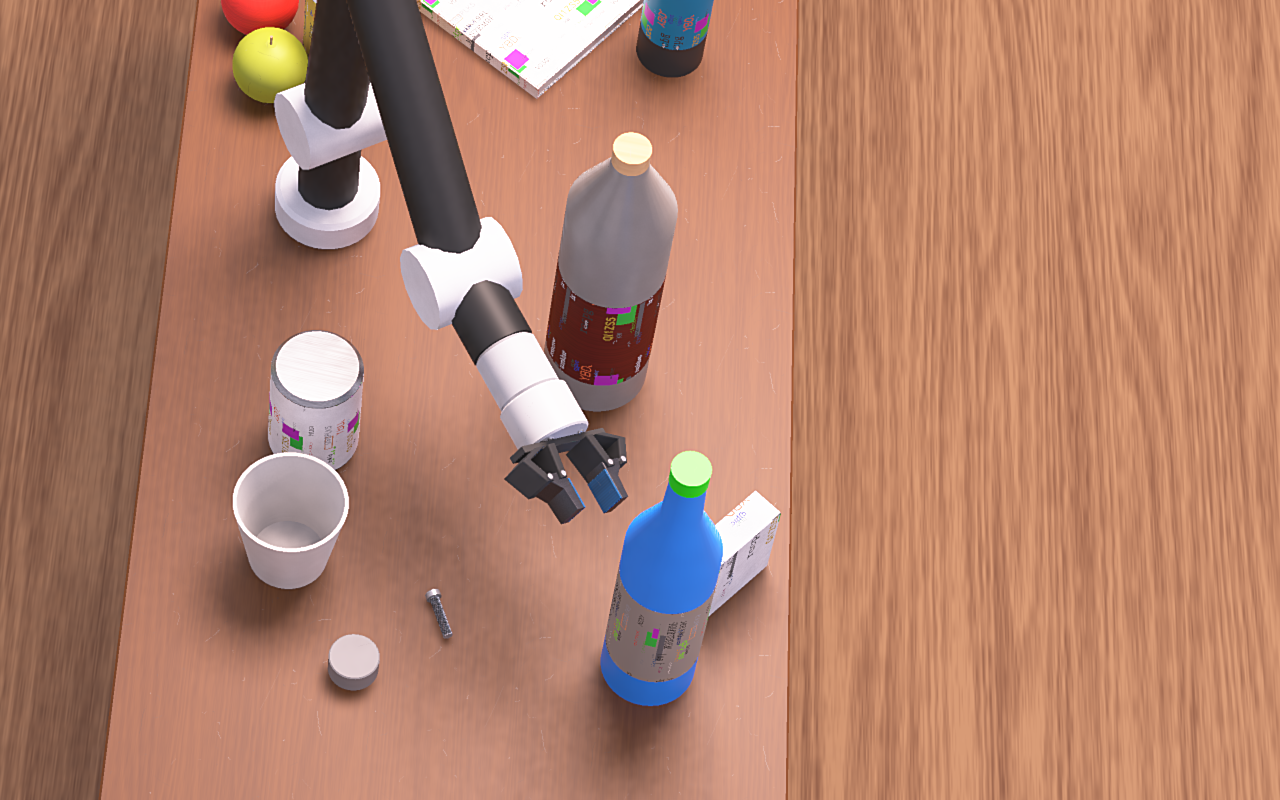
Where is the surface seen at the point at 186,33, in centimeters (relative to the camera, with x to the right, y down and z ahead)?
(-52.4, -42.3, 435.7)

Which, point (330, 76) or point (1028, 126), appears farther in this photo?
point (1028, 126)

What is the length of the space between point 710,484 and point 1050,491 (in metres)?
1.107

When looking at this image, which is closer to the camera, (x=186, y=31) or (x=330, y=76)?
(x=330, y=76)

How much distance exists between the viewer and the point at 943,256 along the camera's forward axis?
4.300m

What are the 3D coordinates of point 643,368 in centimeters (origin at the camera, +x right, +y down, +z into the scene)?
(0.3, -2.6, 312.0)

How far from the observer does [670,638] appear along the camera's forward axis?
290.2 centimetres

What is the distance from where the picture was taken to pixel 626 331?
3040 millimetres

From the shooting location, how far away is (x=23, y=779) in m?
3.830

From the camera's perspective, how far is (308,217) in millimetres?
3169

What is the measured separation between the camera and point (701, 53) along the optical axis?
3.329 meters

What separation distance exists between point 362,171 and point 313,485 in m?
0.326

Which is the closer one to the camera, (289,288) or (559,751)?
(559,751)

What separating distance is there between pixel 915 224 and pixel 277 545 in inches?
57.44

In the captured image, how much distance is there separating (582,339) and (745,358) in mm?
187

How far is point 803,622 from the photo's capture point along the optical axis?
13.203 feet

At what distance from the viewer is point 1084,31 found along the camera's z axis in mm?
4499
